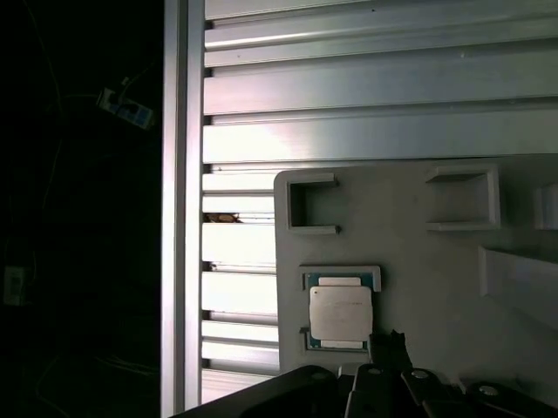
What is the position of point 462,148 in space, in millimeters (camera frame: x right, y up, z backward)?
(126, 46, -233)

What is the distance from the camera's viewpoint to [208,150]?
28.1cm

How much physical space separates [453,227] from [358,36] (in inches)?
6.05

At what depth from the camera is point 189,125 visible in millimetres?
283

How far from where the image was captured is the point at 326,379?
0.10 meters

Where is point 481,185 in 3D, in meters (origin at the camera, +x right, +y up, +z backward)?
(0.122, 0.018, -0.204)

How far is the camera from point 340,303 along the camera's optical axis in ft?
0.77

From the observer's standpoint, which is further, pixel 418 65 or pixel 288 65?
pixel 288 65

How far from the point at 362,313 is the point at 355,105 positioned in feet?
0.48

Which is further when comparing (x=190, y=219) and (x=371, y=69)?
(x=190, y=219)

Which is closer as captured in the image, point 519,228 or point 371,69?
point 519,228

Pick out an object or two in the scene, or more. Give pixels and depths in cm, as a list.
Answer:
- cpu [340, 314]: 23.3 cm

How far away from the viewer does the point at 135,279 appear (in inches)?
50.74

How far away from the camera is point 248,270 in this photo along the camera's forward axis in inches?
10.74

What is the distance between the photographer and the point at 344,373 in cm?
10.8

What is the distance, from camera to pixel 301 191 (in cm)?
24.3

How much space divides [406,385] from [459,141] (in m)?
0.19

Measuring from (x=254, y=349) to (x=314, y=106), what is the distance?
191 millimetres
